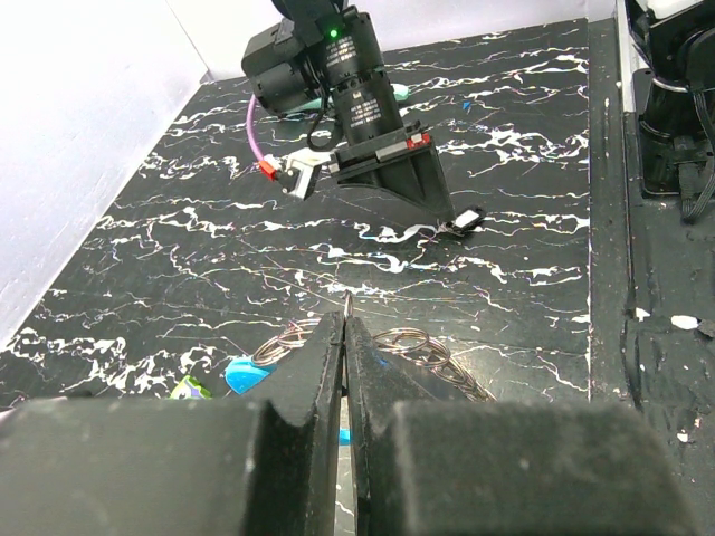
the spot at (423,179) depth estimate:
417 millimetres
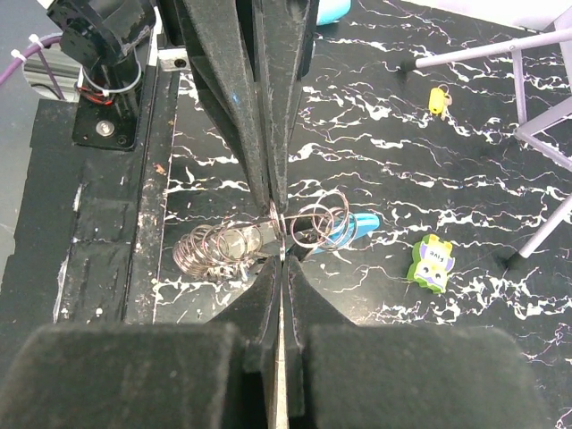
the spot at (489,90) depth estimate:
604 millimetres
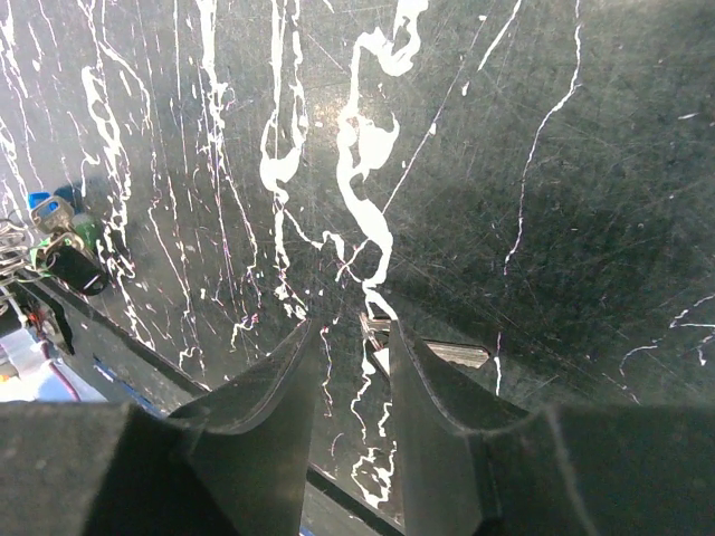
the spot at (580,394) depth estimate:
139 millimetres
